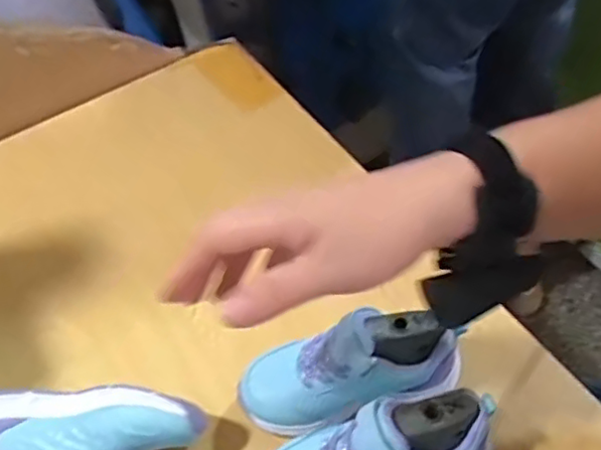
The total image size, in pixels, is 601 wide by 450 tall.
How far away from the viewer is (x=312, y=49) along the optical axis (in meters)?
1.312

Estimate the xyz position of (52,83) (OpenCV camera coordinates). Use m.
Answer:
(-0.282, -0.161, 0.773)

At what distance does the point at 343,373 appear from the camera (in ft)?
1.509

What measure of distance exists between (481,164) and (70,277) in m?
0.443

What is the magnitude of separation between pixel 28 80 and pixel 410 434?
0.593 meters

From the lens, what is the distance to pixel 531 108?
101.9 centimetres

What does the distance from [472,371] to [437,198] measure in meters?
0.222

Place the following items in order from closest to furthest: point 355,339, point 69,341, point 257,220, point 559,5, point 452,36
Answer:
point 257,220 → point 355,339 → point 69,341 → point 452,36 → point 559,5

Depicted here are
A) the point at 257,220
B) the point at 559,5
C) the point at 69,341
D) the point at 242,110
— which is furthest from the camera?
the point at 559,5

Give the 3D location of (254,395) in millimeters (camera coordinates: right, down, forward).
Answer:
(-35, 131, 492)

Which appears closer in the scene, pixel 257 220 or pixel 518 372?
pixel 257 220

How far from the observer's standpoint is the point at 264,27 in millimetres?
1248

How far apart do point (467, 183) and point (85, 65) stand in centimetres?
58.0

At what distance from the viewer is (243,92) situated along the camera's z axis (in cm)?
76.1

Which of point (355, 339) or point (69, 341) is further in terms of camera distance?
point (69, 341)

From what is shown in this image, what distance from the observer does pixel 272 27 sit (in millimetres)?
1289

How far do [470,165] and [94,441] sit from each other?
32.4 cm

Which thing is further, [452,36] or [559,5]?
[559,5]

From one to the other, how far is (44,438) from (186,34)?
1009 millimetres

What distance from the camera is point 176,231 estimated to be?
2.131 ft

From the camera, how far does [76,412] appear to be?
46.5cm

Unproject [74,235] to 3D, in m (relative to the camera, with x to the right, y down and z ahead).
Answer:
(-0.226, 0.012, 0.669)

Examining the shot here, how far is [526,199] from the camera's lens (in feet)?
1.093
